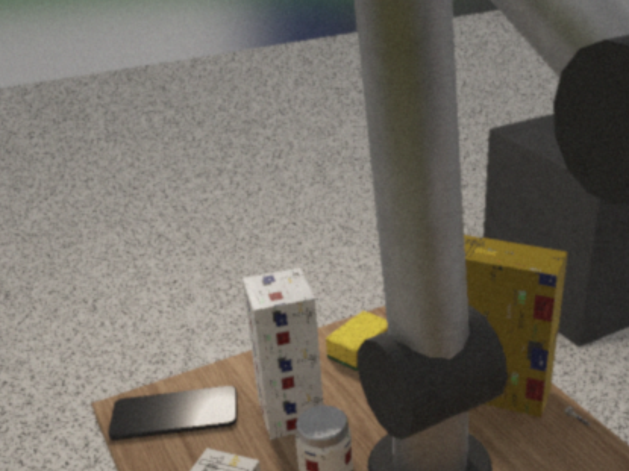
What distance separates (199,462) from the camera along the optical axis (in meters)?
0.900

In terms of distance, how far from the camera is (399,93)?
0.660 metres

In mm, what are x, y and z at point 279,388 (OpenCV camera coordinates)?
(-42, 181, 930)

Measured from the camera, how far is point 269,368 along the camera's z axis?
91.4cm

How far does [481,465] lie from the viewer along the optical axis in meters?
0.847

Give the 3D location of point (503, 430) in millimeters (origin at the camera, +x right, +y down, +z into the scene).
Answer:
(234, 242, 942)

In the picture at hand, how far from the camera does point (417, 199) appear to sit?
690mm

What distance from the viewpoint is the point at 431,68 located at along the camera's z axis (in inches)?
25.70

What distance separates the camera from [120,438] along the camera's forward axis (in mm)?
982

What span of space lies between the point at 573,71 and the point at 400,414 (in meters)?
0.379

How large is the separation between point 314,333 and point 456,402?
21.3 cm

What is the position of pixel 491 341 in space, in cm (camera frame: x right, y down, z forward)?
(17.7, 10.6, 76.9)

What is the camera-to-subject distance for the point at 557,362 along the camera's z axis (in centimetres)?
230.1

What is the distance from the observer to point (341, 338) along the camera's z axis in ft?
3.545
